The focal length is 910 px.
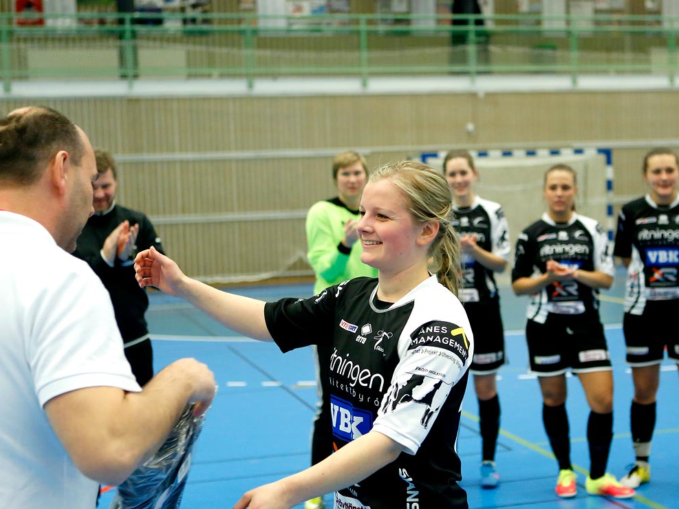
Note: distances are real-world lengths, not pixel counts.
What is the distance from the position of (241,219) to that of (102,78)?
3.64 meters

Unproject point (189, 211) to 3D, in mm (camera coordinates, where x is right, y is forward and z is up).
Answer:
(-2899, 17927, 829)

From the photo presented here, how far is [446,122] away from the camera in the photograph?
61.4ft

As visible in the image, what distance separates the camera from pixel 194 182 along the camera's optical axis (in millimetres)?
17939

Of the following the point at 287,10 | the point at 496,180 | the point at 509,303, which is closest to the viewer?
the point at 509,303

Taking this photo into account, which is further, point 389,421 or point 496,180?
point 496,180

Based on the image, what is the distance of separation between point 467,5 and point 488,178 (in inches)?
194

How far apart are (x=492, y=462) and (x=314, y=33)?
13601 mm

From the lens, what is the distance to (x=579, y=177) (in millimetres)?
18299

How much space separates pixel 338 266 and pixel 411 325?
10.00 ft

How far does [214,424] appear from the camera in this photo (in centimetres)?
752

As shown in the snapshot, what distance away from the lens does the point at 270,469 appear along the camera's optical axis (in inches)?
240

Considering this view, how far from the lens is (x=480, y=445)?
6560mm

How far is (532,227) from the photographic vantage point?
567 centimetres

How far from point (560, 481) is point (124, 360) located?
4.25 meters

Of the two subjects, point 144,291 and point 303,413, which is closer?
point 144,291

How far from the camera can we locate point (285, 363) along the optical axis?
1042cm

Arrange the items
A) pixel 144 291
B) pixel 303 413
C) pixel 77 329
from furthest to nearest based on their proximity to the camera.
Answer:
1. pixel 303 413
2. pixel 144 291
3. pixel 77 329

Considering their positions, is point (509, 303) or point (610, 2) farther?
point (610, 2)

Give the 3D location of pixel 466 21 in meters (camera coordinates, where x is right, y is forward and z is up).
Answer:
(2.89, 20.71, 5.31)

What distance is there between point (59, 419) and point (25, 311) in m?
0.21

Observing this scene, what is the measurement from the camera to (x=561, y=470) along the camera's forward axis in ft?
18.0

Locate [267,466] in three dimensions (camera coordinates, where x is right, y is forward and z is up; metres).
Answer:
(-0.49, 6.17, -1.44)
